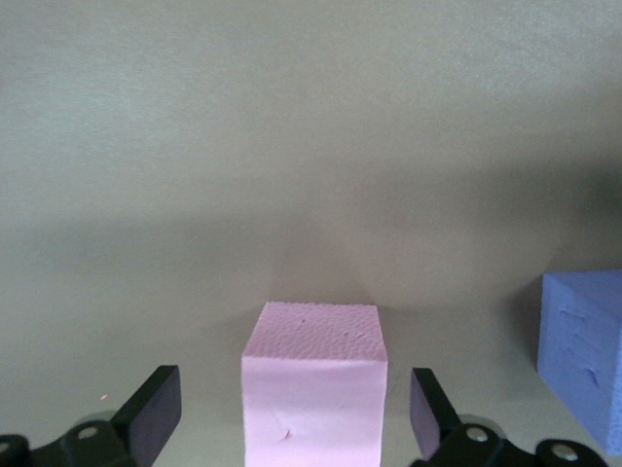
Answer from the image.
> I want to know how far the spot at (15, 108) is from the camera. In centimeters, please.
20.3 centimeters
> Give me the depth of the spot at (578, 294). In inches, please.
6.8 inches
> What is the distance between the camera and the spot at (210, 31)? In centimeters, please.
18.7 centimeters
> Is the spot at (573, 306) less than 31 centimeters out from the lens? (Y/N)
Y
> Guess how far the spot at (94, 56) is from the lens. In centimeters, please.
19.4 centimeters
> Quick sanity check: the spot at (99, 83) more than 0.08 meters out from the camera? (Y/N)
Y
